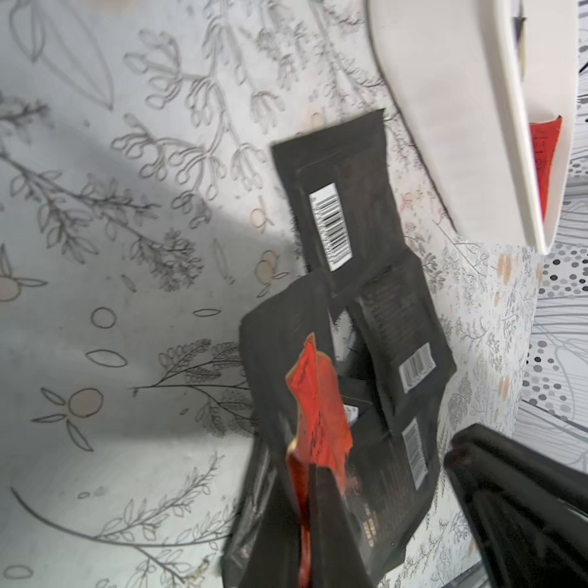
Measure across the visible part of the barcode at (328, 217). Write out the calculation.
Physical size ~ 3.5 cm
Edge pixels: (320, 189), (343, 263)
Size in the image = sqrt((343 - 320)**2 + (263 - 189)**2) = 77 px
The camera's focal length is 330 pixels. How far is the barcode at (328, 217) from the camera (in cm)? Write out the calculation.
Distance from the camera = focal length * physical size / size in the image = 330 * 3.5 / 77 = 15.0 cm
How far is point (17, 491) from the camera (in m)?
0.08
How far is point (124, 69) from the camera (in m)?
0.09
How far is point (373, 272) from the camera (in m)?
0.18
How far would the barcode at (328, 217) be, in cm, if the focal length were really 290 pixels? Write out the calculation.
Distance from the camera = focal length * physical size / size in the image = 290 * 3.5 / 77 = 13.2 cm
